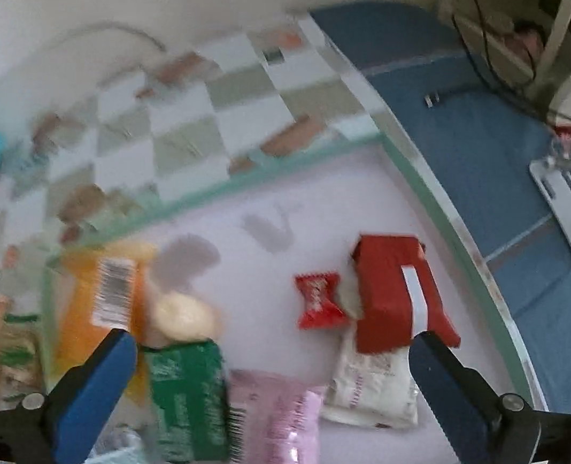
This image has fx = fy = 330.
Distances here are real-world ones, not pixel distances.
As the crow flies, the spot at pixel (431, 221) to the spot at pixel (67, 36) is 44.8 centimetres.
As the crow flies, the spot at pixel (533, 318) to the spot at pixel (184, 457) is 25.6 centimetres.
As the crow flies, the spot at pixel (315, 85) to the spot at pixel (175, 112) is 14.5 centimetres.
